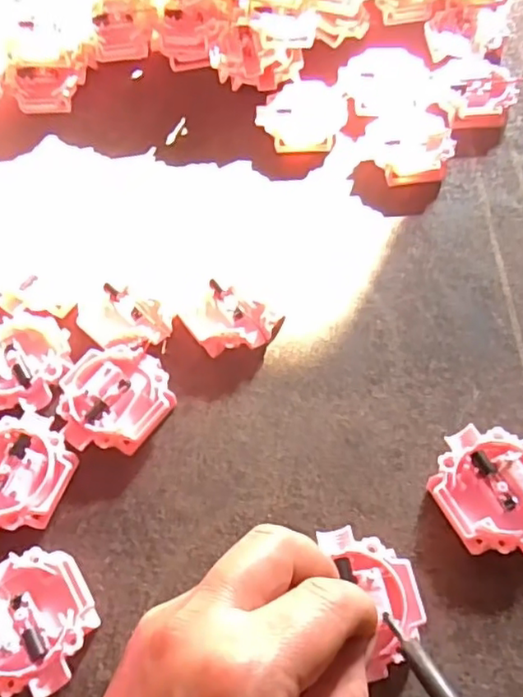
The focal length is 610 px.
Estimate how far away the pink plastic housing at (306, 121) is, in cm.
39.2
